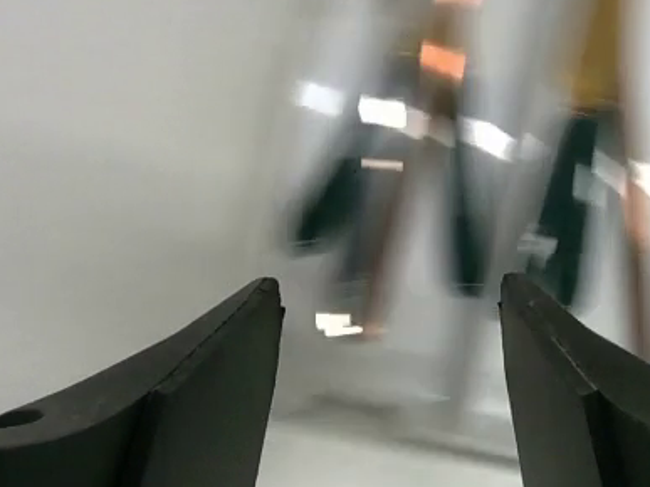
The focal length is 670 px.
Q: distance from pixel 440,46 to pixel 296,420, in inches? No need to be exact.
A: My estimate is 6 inches.
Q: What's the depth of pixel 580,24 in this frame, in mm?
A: The camera is 236 millimetres from pixel 580,24.
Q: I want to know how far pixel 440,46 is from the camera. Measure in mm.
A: Its depth is about 240 millimetres.
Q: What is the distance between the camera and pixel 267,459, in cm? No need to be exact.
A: I'd estimate 27 centimetres.
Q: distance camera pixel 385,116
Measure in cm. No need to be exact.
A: It's roughly 24 centimetres from the lens.
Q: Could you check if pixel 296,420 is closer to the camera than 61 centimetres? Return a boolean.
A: true
